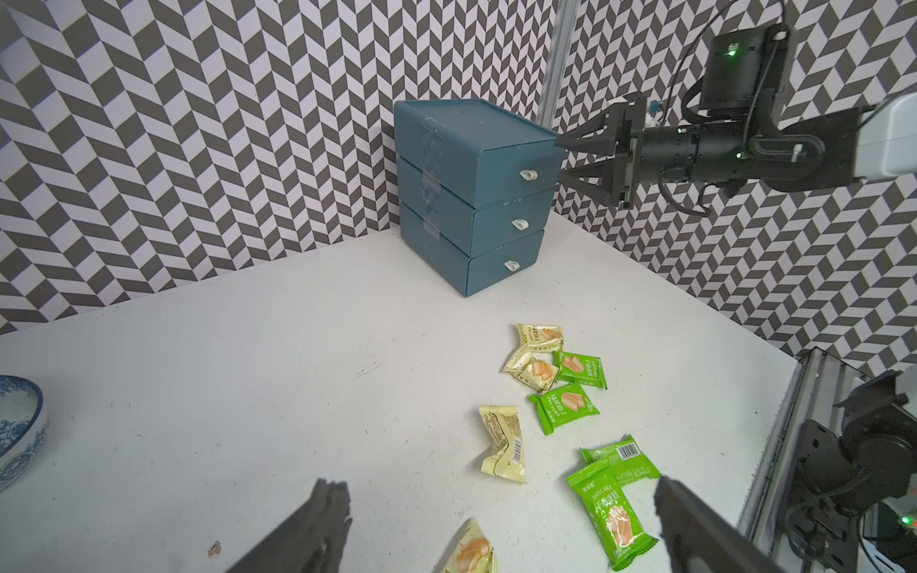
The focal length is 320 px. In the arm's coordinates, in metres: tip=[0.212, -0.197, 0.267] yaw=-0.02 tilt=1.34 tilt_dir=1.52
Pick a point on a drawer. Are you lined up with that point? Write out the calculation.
Drawer: at (473, 144)
Going straight down, the gripper lands: below the image
Offset right in the image ≈ -0.006 m
Offset up in the image ≈ 0.407 m
Image right, in the arm's axes = (cos(yaw), sin(yaw)) = (cos(-0.02), sin(-0.02)) = (1.000, -0.020)
Image up, in the arm's axes = (-sin(yaw), cos(yaw)) = (0.020, 1.000)
Move = offset right * image right + offset up * image up = -0.006 * (1.000, -0.020) + 0.407 * (0.020, 1.000) = (0.002, 0.407) m
Target = tip + move = (0.212, -0.197) + (0.002, 0.407) = (0.214, 0.210) m
Distance to move = sqrt(0.002^2 + 0.407^2) = 0.407 m
Lined up (within 0.02 m)? 0.407 >= 0.02, so no
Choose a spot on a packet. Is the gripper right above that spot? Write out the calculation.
Packet: at (504, 464)
Going straight down, the gripper lands: below the image
Offset right in the image ≈ 0.060 m
Offset up in the image ≈ 0.119 m
Image right, in the arm's axes = (cos(yaw), sin(yaw)) = (cos(-0.02), sin(-0.02)) = (1.000, -0.020)
Image up, in the arm's axes = (-sin(yaw), cos(yaw)) = (0.020, 1.000)
Move = offset right * image right + offset up * image up = 0.060 * (1.000, -0.020) + 0.119 * (0.020, 1.000) = (0.062, 0.118) m
Target = tip + move = (0.212, -0.197) + (0.062, 0.118) = (0.274, -0.079) m
Distance to move = sqrt(0.062^2 + 0.118^2) = 0.133 m
Lined up (within 0.02 m)? 0.133 >= 0.02, so no
